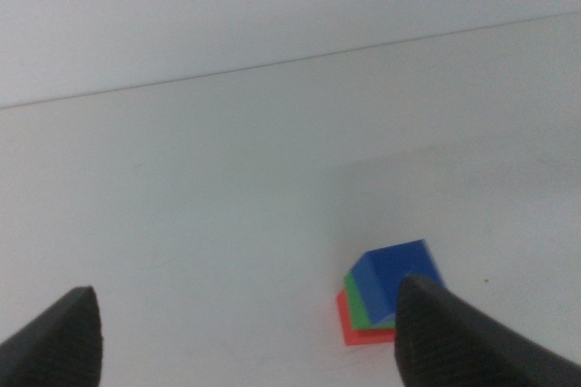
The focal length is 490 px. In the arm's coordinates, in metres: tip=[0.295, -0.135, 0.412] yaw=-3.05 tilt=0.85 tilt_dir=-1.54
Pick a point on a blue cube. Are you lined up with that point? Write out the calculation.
Blue cube: at (388, 263)
Spot straight below the gripper: below the picture
Gap right in the picture ≈ 0.131 m
Gap up in the picture ≈ 0.098 m
Picture right, in the arm's axes = (cos(yaw), sin(yaw)) = (cos(-3.05), sin(-3.05)) = (-0.996, -0.091)
Picture up, in the arm's axes = (-sin(yaw), cos(yaw)) = (0.091, -0.996)
Move = gap right · picture right + gap up · picture up = 0.131 · (-0.996, -0.091) + 0.098 · (0.091, -0.996) = (-0.122, -0.110) m
Goal = tip + move = (0.295, -0.135) + (-0.122, -0.110) = (0.173, -0.245) m
Distance to move = √((-0.122)² + (-0.110)²) = 0.164 m
Lined up (within 0.02 m)? 0.164 ≥ 0.02, so no
